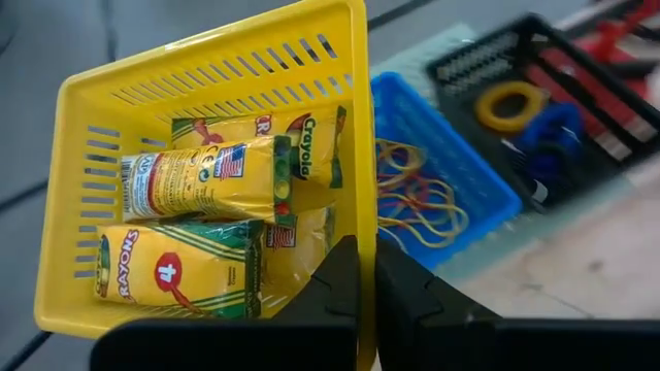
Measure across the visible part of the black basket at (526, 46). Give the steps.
Actual span: about 15.2 cm
Edges: (480, 39), (609, 177)
Apparent span = sqrt((609 - 480)^2 + (177 - 39)^2) = 189 px
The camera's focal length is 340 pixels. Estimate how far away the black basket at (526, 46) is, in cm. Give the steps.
Depth = focal length * actual span / apparent span = 340 * 15.2 / 189 = 27.3 cm
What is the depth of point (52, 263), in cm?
15.6
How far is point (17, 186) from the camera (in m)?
0.59
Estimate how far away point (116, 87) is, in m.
0.17
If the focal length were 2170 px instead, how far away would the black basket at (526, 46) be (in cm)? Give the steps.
Depth = focal length * actual span / apparent span = 2170 * 15.2 / 189 = 174.5 cm
